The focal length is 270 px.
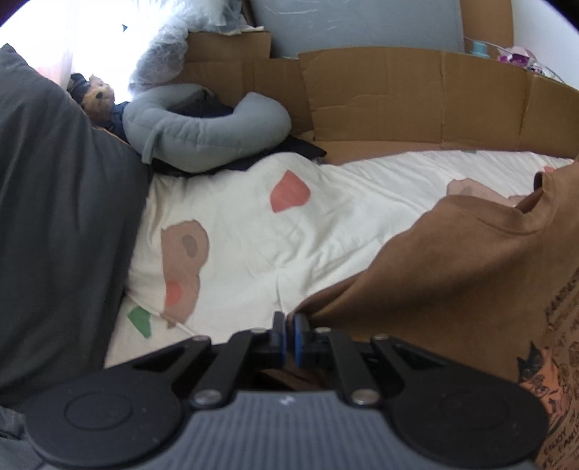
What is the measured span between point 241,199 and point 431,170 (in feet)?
1.145

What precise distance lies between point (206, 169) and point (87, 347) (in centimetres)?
33.2

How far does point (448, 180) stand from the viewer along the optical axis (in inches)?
16.25

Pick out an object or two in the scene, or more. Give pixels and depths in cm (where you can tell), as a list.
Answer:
- grey neck pillow (203, 134): 36.9 cm
- white sheet (326, 224): 37.3 cm
- brown T-shirt (452, 275)
- small teddy bear (98, 98): 33.6 cm

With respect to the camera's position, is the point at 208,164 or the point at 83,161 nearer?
the point at 83,161

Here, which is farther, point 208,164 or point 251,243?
point 208,164

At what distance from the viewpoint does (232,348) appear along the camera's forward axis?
90mm

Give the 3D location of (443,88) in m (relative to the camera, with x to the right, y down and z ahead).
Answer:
(0.330, -0.352, 0.424)

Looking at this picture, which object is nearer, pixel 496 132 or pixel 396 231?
pixel 396 231

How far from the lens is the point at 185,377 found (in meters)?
0.072

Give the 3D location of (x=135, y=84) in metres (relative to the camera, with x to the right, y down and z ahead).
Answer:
(-0.321, -0.355, 0.416)

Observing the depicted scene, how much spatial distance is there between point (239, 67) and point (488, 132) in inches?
22.90

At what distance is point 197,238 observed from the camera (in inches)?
14.25

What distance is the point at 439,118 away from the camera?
1.575 feet

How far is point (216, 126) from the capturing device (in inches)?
14.79

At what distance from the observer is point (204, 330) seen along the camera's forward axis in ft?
0.993

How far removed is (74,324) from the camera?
259 millimetres

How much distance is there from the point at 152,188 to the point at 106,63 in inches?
13.84
